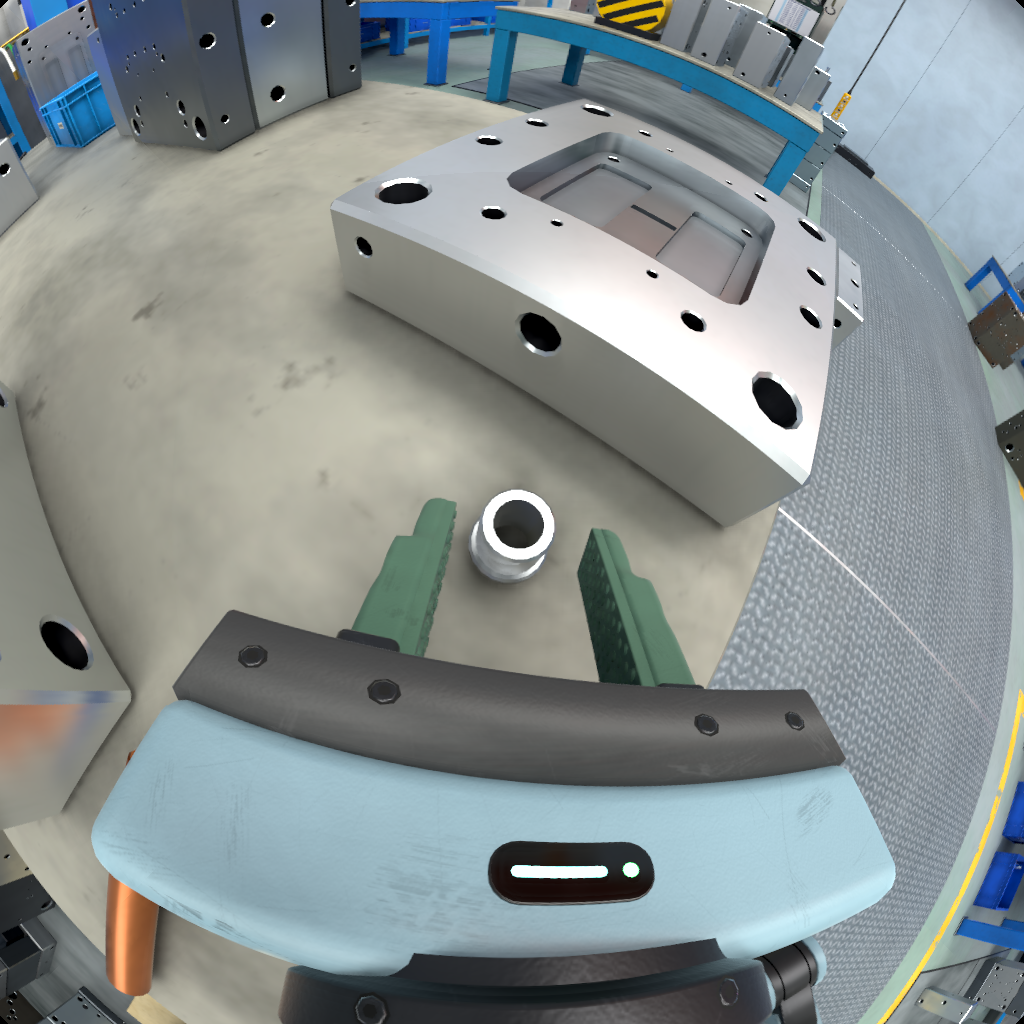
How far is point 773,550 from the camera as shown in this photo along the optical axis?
33.12 inches

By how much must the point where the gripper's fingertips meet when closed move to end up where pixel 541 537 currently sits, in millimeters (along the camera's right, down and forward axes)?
(9, 0, 12)

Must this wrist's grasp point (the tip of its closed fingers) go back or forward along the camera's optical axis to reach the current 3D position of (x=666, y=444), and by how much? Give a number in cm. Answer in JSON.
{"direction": "forward", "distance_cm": 3.8}

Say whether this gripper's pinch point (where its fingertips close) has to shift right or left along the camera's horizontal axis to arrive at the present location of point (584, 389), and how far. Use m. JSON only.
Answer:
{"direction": "right", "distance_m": 0.031}

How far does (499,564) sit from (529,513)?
0.025 meters

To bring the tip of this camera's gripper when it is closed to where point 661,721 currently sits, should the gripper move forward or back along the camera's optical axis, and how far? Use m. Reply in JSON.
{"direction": "back", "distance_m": 0.093}

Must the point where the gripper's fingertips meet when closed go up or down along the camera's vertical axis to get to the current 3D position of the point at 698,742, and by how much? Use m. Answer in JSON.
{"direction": "down", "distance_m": 0.026}

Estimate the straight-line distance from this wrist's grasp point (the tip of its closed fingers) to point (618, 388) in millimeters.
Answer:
82

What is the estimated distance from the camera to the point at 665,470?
20.7 cm

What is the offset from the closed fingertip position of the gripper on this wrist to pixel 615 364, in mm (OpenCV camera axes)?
(40, -71, 17)

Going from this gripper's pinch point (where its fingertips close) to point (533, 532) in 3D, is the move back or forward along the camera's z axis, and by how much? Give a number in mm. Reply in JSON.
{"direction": "forward", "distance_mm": 34}

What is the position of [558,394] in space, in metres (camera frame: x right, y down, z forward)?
(0.023, -0.058, 0.208)

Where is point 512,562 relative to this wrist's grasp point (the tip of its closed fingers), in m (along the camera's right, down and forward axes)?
(-0.002, 0.009, 0.009)

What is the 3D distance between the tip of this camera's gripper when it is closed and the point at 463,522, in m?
0.052

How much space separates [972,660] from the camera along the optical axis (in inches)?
33.24

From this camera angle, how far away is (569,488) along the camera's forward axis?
21.1cm

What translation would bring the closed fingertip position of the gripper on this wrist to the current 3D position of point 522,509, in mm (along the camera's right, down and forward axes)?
(2, -10, 25)

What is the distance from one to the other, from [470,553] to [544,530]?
1.57 inches

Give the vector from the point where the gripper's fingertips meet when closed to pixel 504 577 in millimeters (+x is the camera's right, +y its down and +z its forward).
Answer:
(-6, 19, 33)

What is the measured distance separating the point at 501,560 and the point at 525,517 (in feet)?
0.093
